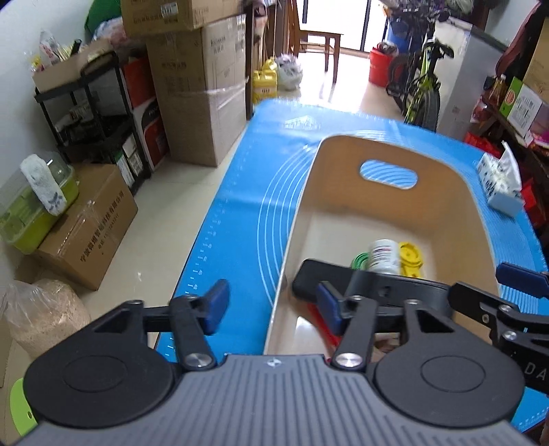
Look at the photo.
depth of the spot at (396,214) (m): 0.345
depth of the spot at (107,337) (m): 0.060
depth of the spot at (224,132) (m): 1.078
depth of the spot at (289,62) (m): 1.556
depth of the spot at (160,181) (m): 1.057
